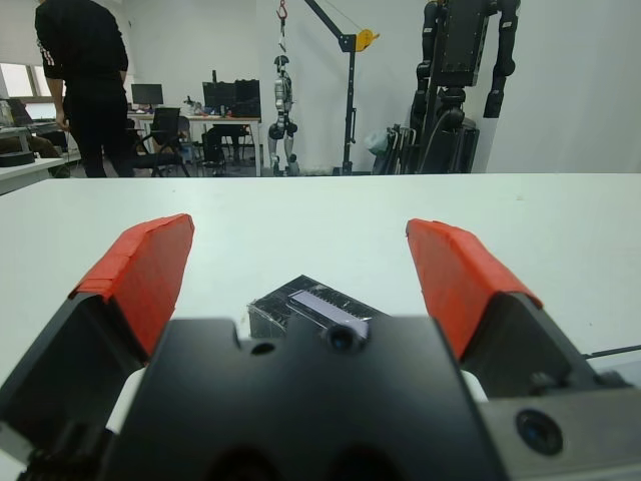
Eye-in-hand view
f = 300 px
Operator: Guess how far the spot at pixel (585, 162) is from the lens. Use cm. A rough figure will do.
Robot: I'd say 221cm.
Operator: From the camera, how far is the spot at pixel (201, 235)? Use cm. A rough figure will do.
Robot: I'd estimate 41cm.
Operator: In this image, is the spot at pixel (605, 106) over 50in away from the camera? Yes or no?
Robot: Yes.
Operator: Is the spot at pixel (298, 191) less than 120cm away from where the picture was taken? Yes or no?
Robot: Yes.
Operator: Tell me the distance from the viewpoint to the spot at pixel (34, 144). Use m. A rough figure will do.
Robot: The spot at pixel (34, 144) sits about 2.35m away.
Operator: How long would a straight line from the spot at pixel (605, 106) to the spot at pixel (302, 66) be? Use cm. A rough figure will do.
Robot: The distance is about 235cm.
